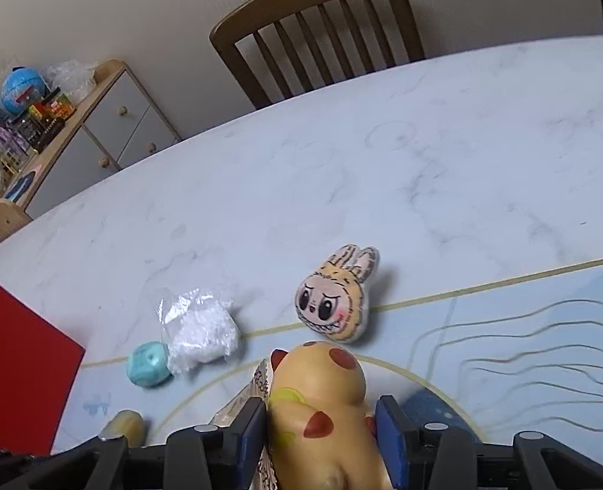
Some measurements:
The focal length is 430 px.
(1) Which is nearer to us in this shot, point <574, 9> or the yellow chick toy near <325, 434>?
Solution: The yellow chick toy near <325, 434>.
(2) Answer this for the image: point <37, 295> closer to the camera than point <294, 339>?
Solution: No.
(3) Is distance camera to point <395, 369> smaller than 9.6 centimeters?
Solution: No.
(4) What is the depth value of point <237, 379>?
Solution: Approx. 26.1 centimeters.
(5) Camera-to-point <145, 55> range?
Solution: Approx. 106.6 centimeters.
(6) From where this photo was taken, how far away is point <286, 172>?
Solution: Approx. 38.4 centimeters.
